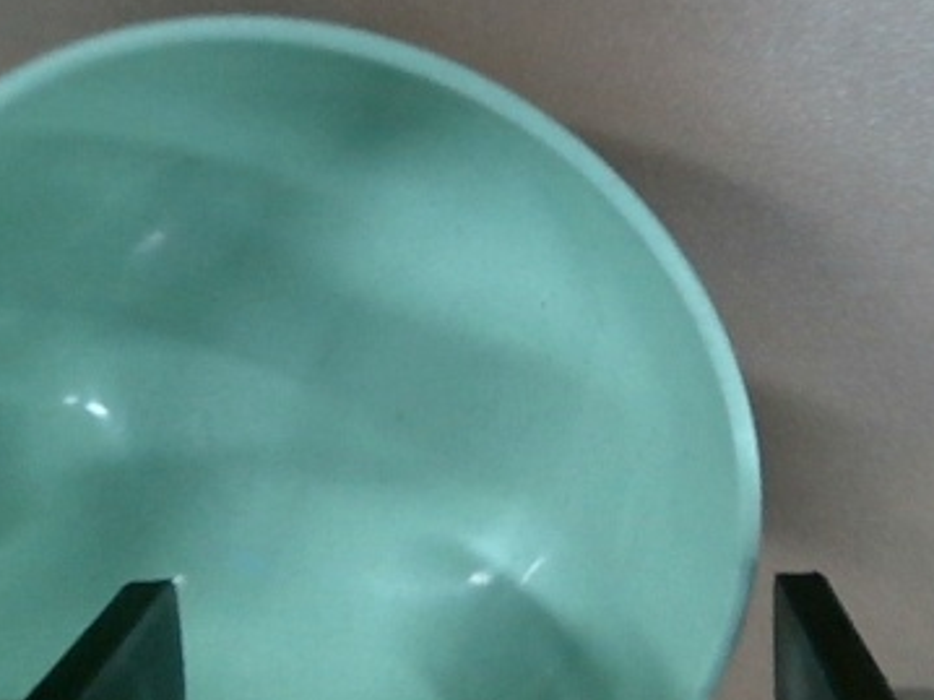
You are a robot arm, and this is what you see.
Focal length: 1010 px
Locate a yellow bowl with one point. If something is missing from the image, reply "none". none
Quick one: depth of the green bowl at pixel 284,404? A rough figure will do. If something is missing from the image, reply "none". Roughly 8 inches
